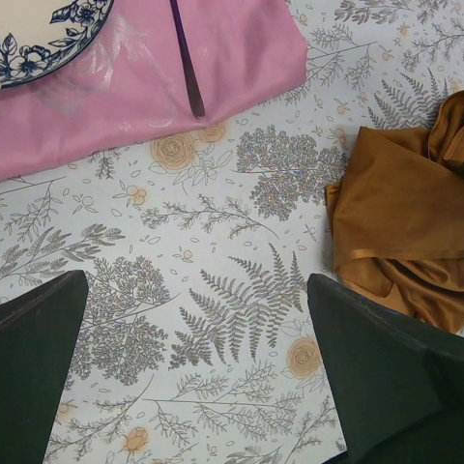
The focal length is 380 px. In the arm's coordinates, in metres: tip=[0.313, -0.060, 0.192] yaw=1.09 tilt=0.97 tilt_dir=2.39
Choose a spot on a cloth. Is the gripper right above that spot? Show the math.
Cloth: at (424, 236)
Where the gripper would land: (122, 265)
Offset right in the picture ~ 0.289 m
Offset up in the picture ~ 0.027 m
Picture right, in the arm's axes = (cos(yaw), sin(yaw)) = (cos(1.09), sin(1.09)) = (0.462, 0.887)
Picture up, in the arm's axes = (-sin(yaw), cos(yaw)) = (-0.887, 0.462)
Move = offset right * picture right + offset up * picture up = 0.289 * (0.462, 0.887) + 0.027 * (-0.887, 0.462) = (0.110, 0.269) m
Target = tip + move = (0.313, -0.060) + (0.110, 0.269) = (0.423, 0.209) m
Distance to move = sqrt(0.110**2 + 0.269**2) = 0.291 m
Lined up (within 0.02 m)? 0.291 >= 0.02, so no
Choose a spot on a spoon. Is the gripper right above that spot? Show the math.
Spoon: at (194, 97)
Where the gripper would land: (122, 265)
Offset right in the picture ~ 0.058 m
Offset up in the picture ~ 0.145 m
Picture right, in the arm's axes = (cos(yaw), sin(yaw)) = (cos(1.09), sin(1.09)) = (0.462, 0.887)
Picture up, in the arm's axes = (-sin(yaw), cos(yaw)) = (-0.887, 0.462)
Move = offset right * picture right + offset up * picture up = 0.058 * (0.462, 0.887) + 0.145 * (-0.887, 0.462) = (-0.102, 0.118) m
Target = tip + move = (0.313, -0.060) + (-0.102, 0.118) = (0.211, 0.058) m
Distance to move = sqrt((-0.102)**2 + 0.118**2) = 0.156 m
Lined up (within 0.02 m)? 0.156 >= 0.02, so no
